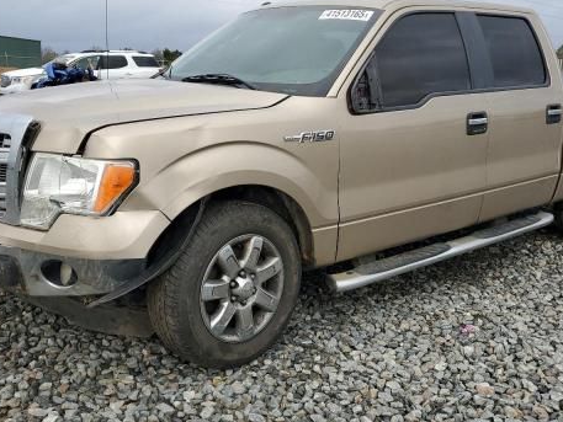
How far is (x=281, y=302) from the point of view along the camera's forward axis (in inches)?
132

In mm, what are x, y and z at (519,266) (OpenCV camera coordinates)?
(1870, 435, 4951)

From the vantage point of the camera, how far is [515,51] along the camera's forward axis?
472cm

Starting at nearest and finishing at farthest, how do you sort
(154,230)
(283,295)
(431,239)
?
(154,230) < (283,295) < (431,239)

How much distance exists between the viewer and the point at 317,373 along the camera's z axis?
10.7 ft

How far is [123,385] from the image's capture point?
121 inches

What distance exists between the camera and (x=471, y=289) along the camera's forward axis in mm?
4422

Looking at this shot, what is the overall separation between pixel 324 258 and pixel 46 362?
1544mm

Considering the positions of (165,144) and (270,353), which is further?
(270,353)

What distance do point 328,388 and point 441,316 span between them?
117 centimetres

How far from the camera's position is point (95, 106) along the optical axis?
3.02 metres

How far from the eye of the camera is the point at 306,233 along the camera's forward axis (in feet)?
11.3

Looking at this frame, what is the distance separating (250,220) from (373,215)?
88 centimetres

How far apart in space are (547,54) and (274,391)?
3.58m

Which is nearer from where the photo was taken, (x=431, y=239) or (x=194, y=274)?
(x=194, y=274)

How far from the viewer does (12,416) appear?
9.17 ft

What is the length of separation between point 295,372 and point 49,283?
128cm

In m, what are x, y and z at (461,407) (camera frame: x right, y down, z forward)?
(0.84, 0.92, 2.96)

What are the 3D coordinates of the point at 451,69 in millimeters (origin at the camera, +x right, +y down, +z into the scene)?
(1116, -929, 4132)

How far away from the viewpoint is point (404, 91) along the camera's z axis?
3.81 metres

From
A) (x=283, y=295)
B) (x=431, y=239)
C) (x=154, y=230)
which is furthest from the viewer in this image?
(x=431, y=239)

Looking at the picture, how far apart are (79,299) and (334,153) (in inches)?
58.4

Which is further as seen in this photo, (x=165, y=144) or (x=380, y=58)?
(x=380, y=58)
